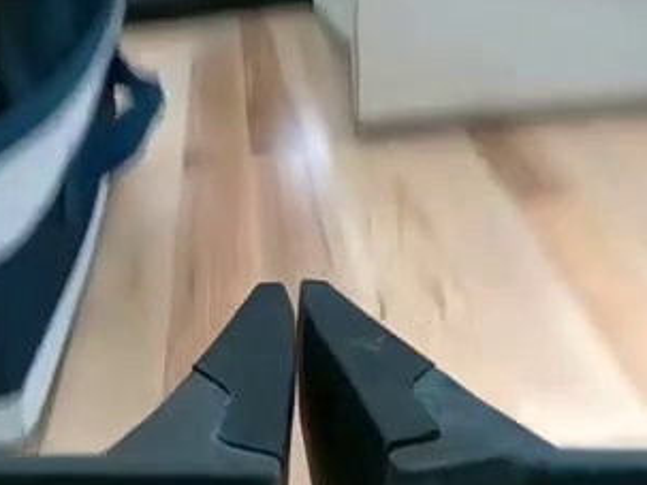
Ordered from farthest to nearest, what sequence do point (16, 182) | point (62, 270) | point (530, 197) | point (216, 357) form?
point (530, 197) > point (62, 270) > point (16, 182) > point (216, 357)

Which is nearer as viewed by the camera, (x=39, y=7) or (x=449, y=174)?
(x=39, y=7)

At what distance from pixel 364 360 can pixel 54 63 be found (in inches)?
6.79

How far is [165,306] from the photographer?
1.013 ft

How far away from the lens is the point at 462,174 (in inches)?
15.63

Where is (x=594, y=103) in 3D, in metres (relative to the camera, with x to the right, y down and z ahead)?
(0.159, -0.084, 0.437)

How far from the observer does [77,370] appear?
10.81 inches

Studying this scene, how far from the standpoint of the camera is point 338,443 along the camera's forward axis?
3.06 inches

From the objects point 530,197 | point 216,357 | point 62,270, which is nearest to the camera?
point 216,357

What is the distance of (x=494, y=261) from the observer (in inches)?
13.33

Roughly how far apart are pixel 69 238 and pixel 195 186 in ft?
0.494

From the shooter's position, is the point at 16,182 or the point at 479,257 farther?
the point at 479,257

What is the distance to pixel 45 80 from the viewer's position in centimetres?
19.9

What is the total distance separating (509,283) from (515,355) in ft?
0.144

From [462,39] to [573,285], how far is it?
0.532ft

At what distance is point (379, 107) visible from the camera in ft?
1.407

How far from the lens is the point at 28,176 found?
0.602 ft

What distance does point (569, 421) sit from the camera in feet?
0.872

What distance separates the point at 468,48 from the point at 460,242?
5.13 inches

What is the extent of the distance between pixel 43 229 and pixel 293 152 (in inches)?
9.15

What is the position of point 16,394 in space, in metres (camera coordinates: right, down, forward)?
(-0.101, 0.050, 0.218)

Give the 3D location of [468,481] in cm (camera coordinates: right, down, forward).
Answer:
(1.0, 1.6, 5.1)

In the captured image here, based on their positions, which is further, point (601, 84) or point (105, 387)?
point (601, 84)
